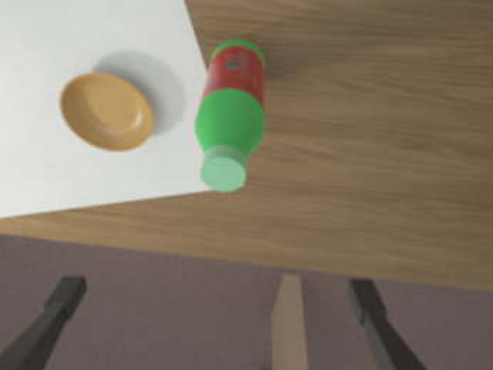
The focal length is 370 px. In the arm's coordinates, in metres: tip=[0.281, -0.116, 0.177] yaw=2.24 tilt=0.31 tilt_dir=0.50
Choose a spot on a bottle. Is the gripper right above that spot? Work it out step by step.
Bottle: at (231, 114)
Spot straight below the gripper: (245, 33)
Gap right in the image ≈ -0.004 m
Gap up in the image ≈ -0.010 m
Image right, in the arm's axes = (cos(yaw), sin(yaw)) = (cos(2.24), sin(2.24)) = (-0.620, 0.784)
Image up, in the arm's axes = (-sin(yaw), cos(yaw)) = (-0.784, -0.620)
Move = gap right × image right + gap up × image up = -0.004 × (-0.620, 0.784) + (-0.010) × (-0.784, -0.620) = (0.010, 0.003) m
Target = tip + move = (0.281, -0.116) + (0.010, 0.003) = (0.291, -0.113) m
Distance to move = √(0.010² + 0.003²) = 0.010 m
Lined up (within 0.02 m)? 0.010 < 0.02, so yes
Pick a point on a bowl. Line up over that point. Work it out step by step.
Bowl: at (106, 112)
Spot straight below the gripper: (245, 33)
Gap right in the image ≈ -0.155 m
Gap up in the image ≈ -0.091 m
Image right, in the arm's axes = (cos(yaw), sin(yaw)) = (cos(2.24), sin(2.24)) = (-0.620, 0.784)
Image up, in the arm's axes = (-sin(yaw), cos(yaw)) = (-0.784, -0.620)
Move = gap right × image right + gap up × image up = -0.155 × (-0.620, 0.784) + (-0.091) × (-0.784, -0.620) = (0.167, -0.065) m
Target = tip + move = (0.281, -0.116) + (0.167, -0.065) = (0.448, -0.181) m
Distance to move = √(0.167² + (-0.065)²) = 0.179 m
Lined up already (within 0.02 m)? 0.179 ≥ 0.02, so no
